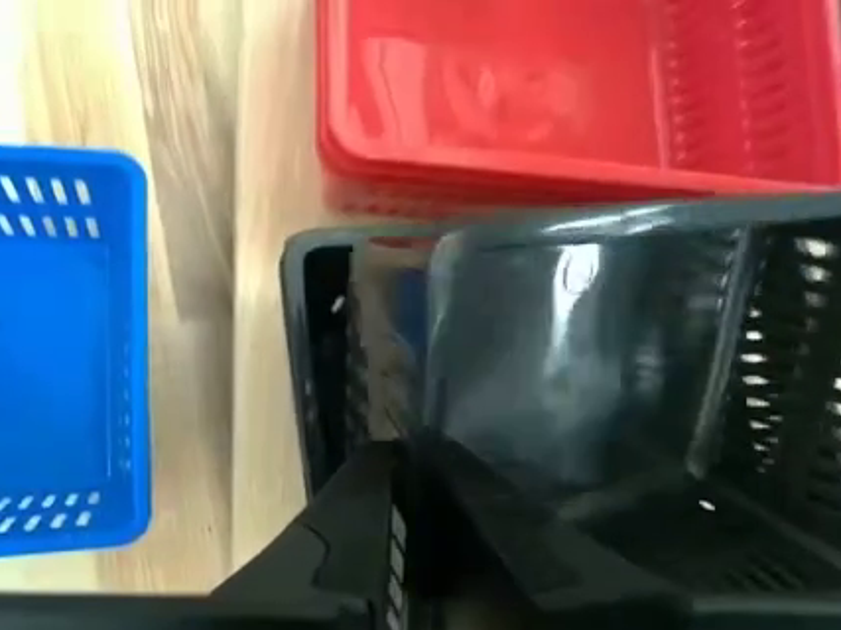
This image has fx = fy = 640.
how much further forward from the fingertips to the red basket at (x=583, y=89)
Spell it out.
Sixteen centimetres

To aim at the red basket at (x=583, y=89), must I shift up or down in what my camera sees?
Up

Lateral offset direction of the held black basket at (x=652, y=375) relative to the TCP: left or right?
Right

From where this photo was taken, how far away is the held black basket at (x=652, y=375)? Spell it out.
Nineteen centimetres

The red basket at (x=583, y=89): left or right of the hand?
Right

